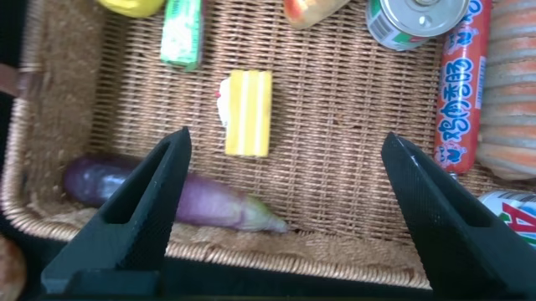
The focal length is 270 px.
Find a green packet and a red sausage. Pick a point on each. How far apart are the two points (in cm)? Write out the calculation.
Green packet: pixel (181, 50), depth ≈ 21.1 cm
Red sausage: pixel (466, 41), depth ≈ 20.4 cm
Gap across the image ≈ 21.8 cm
Depth gap = 21.1 - 20.4 = 0.7 cm
Straight-line distance = √(gap across the image² + depth gap²) = √(21.8² + 0.7²) = 21.8 cm
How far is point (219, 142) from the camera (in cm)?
23.4
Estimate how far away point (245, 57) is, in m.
0.23
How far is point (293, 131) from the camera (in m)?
0.23
